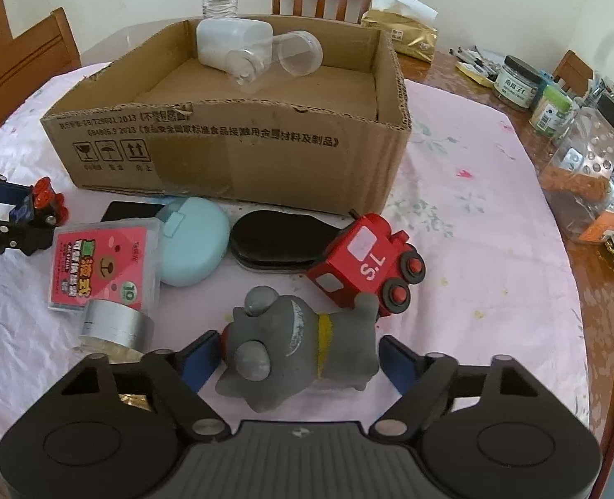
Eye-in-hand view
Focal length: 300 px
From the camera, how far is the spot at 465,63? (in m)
Estimated at 0.471 meters.
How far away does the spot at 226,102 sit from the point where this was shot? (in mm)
Roughly 140 millimeters from the viewpoint.
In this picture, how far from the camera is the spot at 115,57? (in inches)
15.2 inches.
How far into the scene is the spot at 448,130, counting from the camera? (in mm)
Close to 292 millimeters.
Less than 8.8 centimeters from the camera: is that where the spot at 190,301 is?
No.
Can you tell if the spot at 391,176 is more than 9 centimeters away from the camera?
Yes.
